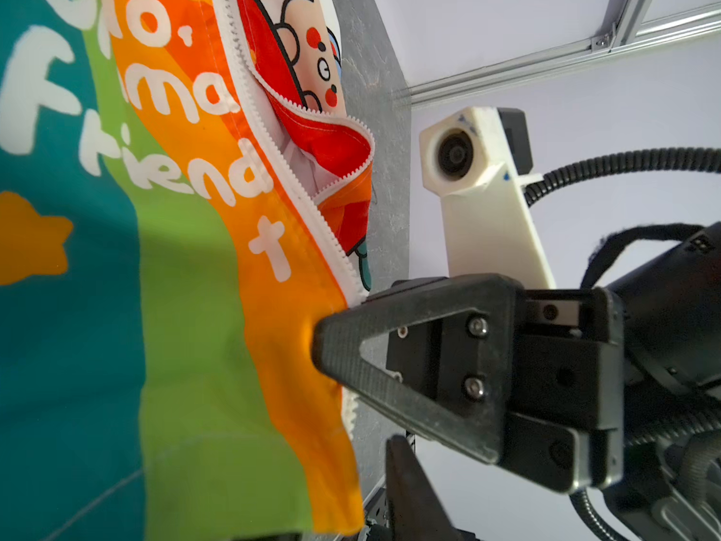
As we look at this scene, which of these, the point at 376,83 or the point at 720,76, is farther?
the point at 720,76

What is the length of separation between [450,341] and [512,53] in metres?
0.757

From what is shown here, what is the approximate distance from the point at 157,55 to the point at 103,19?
0.024 m

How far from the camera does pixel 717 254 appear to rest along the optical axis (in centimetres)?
14.9

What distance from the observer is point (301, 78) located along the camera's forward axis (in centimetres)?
24.8

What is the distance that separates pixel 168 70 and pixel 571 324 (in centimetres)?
19.4

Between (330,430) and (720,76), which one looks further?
(720,76)

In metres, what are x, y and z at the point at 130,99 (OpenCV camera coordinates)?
(-0.089, -0.061, 0.120)

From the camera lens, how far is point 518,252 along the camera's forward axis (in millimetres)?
155

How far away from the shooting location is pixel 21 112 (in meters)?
0.082

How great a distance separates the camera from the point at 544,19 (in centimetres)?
61.3

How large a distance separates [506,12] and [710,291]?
635mm

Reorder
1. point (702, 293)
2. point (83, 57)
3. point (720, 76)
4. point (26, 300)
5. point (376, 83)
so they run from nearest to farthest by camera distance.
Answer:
point (26, 300) → point (83, 57) → point (702, 293) → point (376, 83) → point (720, 76)

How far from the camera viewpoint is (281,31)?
233 millimetres

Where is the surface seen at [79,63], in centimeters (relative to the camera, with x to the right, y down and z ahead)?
(-9.2, -6.3, 10.0)

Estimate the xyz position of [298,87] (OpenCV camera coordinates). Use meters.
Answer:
(-0.049, -0.134, 0.253)

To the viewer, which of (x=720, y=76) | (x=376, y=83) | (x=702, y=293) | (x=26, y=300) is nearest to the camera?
(x=26, y=300)

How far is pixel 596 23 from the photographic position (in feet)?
2.048

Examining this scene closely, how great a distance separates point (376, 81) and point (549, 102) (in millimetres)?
396

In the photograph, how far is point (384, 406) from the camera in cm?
10.6

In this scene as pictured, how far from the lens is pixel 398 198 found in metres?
0.637

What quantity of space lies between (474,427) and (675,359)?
0.110 m

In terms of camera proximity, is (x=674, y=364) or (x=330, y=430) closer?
(x=330, y=430)
